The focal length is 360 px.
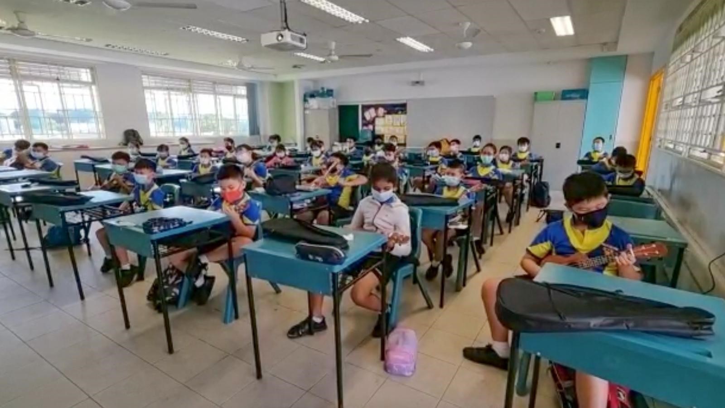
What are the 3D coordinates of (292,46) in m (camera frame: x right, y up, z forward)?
(-0.78, 1.76, 4.03)

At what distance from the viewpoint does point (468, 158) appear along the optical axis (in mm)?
7152

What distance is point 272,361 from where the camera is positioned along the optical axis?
2.09 meters

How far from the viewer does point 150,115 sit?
876cm

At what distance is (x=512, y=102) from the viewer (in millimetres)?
8312

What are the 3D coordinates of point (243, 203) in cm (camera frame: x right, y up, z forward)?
(-89, 0, 272)

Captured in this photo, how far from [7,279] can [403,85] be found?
8697mm

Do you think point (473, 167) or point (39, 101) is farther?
point (39, 101)

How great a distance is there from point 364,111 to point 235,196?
8515 millimetres

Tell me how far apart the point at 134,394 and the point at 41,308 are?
154cm

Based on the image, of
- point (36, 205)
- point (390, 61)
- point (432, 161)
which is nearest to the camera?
point (36, 205)

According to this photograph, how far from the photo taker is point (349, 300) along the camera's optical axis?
2838mm

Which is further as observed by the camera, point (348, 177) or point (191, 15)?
point (191, 15)

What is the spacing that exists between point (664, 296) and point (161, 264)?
250 centimetres

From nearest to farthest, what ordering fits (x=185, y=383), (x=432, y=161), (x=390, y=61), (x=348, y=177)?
(x=185, y=383)
(x=348, y=177)
(x=432, y=161)
(x=390, y=61)

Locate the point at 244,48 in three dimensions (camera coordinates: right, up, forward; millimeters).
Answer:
(-2276, 2981, 6965)

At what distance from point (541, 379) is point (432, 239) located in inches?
56.6

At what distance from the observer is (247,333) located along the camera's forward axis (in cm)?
239

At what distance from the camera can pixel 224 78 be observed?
10.2 metres

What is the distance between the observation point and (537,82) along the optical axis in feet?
26.5

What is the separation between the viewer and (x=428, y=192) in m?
5.13

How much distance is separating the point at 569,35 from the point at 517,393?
6257 mm

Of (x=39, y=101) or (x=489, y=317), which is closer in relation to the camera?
(x=489, y=317)
